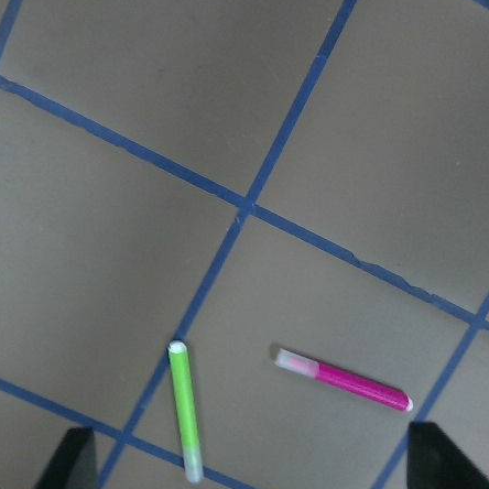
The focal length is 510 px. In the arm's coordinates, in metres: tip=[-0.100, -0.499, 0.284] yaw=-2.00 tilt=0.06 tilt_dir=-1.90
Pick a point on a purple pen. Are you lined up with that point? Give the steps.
Purple pen: pixel (395, 399)
Where the gripper would land: (206, 283)
Error right in the image ≈ 0.168 m
Error up in the image ≈ -0.110 m
Image right, in the arm's axes = (cos(yaw), sin(yaw)) = (cos(-2.00), sin(-2.00)) = (-0.416, -0.909)
Image up, in the arm's axes = (-sin(yaw), cos(yaw)) = (0.909, -0.416)
Move = error right * image right + error up * image up = 0.168 * (-0.416, -0.909) + (-0.110) * (0.909, -0.416) = (-0.170, -0.107) m
Goal = tip + move = (-0.100, -0.499) + (-0.170, -0.107) = (-0.270, -0.606) m
Distance to move = sqrt((-0.170)^2 + (-0.107)^2) = 0.201 m
Lined up (within 0.02 m)? 0.201 >= 0.02, so no
